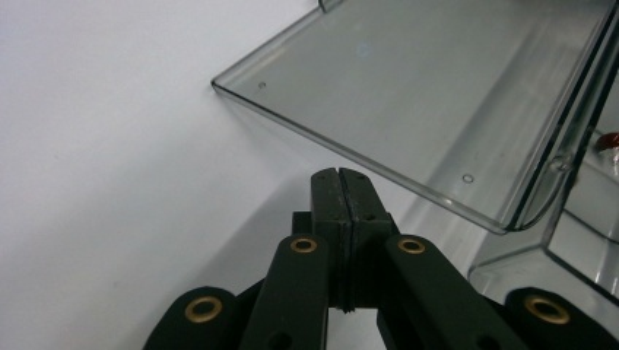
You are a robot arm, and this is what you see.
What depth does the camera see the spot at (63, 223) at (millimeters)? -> About 110 millimetres
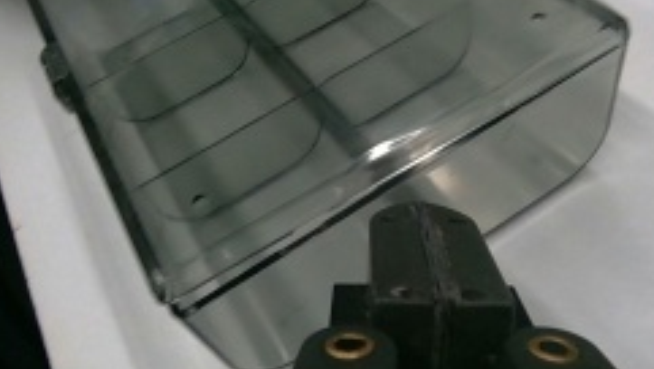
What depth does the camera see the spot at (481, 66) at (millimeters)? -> About 197 millimetres
